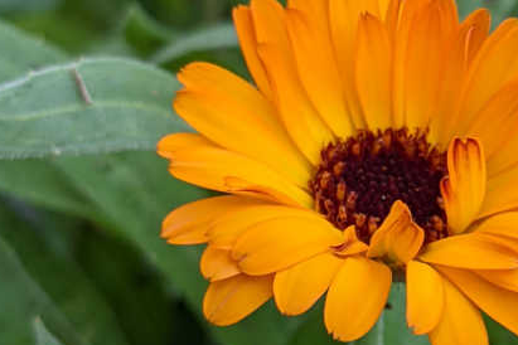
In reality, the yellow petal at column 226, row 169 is 0.2 in wide.
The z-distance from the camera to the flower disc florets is 8.1 in.
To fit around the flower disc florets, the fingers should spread 0.7 in.
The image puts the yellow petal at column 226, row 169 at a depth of 7.3 in.
